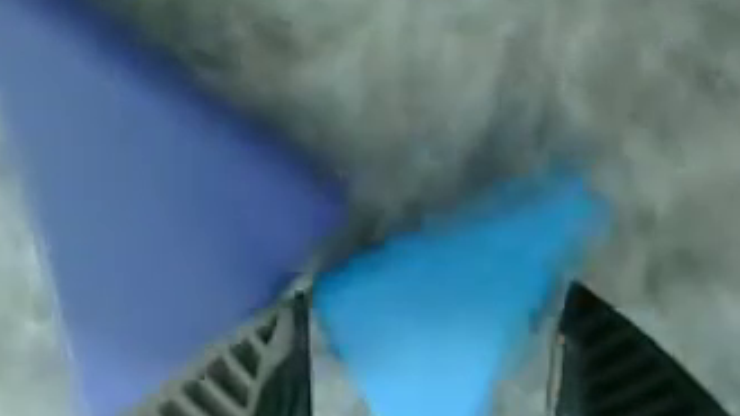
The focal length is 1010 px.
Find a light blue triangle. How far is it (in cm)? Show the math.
Location: (453, 300)
Endpoints: (352, 260), (515, 350)
Size in the image = sqrt((515 - 352)^2 + (350 - 260)^2) = 186 px
Actual size ≈ 2.2 cm
Depth = focal length * actual size / size in the image = 1010 * 2.2 / 186 = 11.9 cm
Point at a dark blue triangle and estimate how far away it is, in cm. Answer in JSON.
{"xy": [127, 187], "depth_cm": 11.4}
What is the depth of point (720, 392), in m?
0.132
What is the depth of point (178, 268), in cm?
11.8
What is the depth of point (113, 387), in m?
0.125
